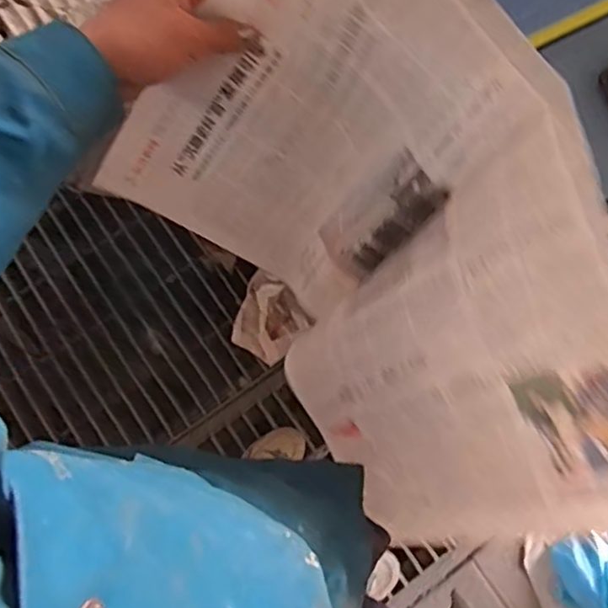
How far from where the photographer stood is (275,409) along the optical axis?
1.542m

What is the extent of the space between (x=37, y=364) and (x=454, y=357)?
1455 millimetres

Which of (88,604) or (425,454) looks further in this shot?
(425,454)

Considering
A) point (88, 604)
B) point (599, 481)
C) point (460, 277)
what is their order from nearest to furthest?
point (88, 604)
point (599, 481)
point (460, 277)

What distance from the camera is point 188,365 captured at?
157.6 centimetres

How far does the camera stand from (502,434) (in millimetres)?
441

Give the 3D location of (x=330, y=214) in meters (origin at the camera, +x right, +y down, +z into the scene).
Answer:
(0.027, -0.087, 0.609)

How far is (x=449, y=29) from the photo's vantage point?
16.11 inches

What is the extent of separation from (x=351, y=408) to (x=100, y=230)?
1.271 meters

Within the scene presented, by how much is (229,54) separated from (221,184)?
0.438 ft

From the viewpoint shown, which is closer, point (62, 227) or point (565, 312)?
point (565, 312)

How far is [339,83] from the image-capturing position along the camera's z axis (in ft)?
1.702

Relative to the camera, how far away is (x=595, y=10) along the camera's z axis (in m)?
0.628

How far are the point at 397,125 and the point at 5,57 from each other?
0.275 m

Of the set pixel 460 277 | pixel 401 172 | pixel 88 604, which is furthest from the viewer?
pixel 401 172

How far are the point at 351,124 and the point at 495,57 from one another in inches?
6.49

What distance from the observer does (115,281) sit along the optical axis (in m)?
1.700

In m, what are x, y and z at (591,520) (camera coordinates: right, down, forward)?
(0.184, 0.138, 0.391)

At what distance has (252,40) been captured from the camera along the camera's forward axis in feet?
1.747

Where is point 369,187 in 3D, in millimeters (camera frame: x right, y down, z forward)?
(58, -101, 543)

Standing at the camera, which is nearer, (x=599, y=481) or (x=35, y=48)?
(x=599, y=481)

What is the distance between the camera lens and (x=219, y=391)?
1.530 meters

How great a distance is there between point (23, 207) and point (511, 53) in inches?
13.93
